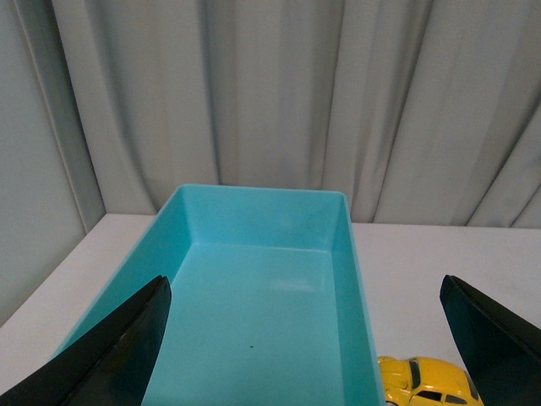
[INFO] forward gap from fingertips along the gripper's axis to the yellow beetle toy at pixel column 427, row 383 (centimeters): 10.2
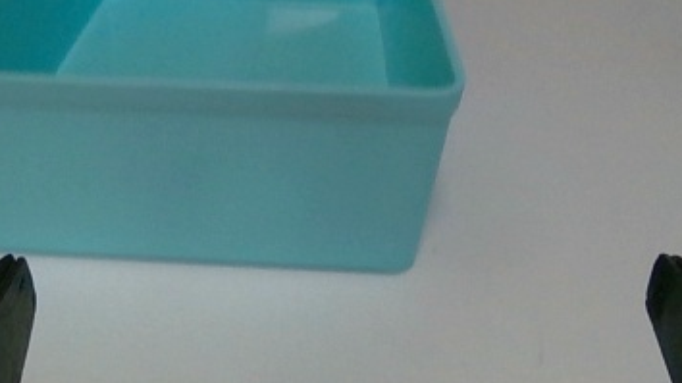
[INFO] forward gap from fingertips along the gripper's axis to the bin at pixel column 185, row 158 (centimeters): 20.2
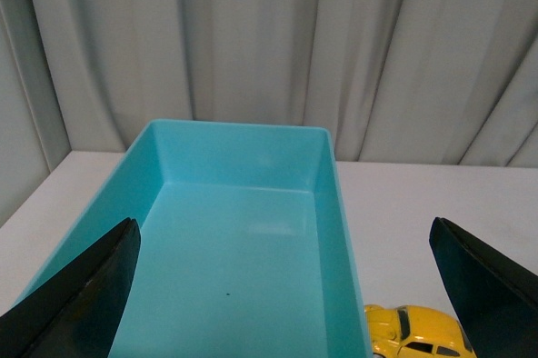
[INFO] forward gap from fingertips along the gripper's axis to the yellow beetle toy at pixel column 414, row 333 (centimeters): 10.2
